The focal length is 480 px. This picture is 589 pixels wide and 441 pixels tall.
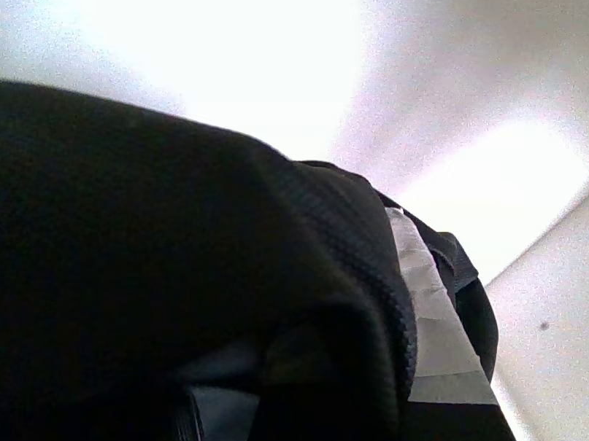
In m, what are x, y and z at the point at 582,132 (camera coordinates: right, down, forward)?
(0.294, -0.090, 0.472)

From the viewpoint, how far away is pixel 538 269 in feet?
1.91

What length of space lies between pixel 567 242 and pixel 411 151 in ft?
0.80

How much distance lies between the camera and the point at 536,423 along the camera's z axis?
0.59 meters

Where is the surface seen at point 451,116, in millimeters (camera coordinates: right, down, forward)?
(150, -98, 450)

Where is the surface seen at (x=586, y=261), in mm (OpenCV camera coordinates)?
(344, 48, 538)

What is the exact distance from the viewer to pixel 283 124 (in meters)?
0.44

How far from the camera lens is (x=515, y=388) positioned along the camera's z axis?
0.62m

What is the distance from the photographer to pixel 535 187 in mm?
518

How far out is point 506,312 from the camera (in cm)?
61.8

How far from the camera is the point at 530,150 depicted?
483 millimetres

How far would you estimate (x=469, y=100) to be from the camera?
1.442ft

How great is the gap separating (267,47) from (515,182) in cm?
30.7

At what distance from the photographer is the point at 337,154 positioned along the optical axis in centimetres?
46.3
